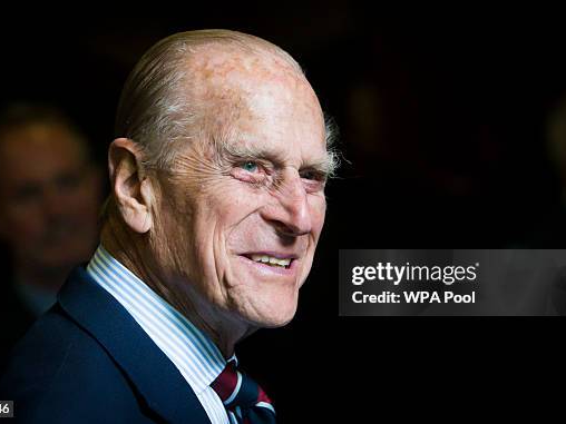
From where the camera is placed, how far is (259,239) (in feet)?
10.8

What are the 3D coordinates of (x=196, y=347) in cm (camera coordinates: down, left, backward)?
(25, 16, -346)

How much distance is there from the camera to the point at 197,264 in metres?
3.29

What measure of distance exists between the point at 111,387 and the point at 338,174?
7.46 feet

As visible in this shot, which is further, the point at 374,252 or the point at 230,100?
the point at 374,252

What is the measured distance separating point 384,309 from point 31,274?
97 cm

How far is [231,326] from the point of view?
3539 mm

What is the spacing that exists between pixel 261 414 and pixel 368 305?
1.23m

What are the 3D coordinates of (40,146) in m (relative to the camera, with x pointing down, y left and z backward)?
(-0.18, 0.68, -5.26)

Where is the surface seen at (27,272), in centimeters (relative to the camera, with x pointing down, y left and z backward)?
(16, 70, -513)

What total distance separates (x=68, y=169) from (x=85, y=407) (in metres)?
2.30

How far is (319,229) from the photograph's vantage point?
3.56m

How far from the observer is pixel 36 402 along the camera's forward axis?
3.04 meters

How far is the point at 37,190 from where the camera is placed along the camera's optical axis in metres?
5.21

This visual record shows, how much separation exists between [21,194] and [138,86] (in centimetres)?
187

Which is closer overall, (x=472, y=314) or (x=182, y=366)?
(x=182, y=366)

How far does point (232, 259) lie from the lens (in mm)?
3297

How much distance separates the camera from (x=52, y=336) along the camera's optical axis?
3.29 metres

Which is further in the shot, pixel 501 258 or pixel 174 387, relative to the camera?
pixel 501 258

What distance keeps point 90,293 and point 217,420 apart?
1.11 feet

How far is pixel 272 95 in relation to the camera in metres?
3.29
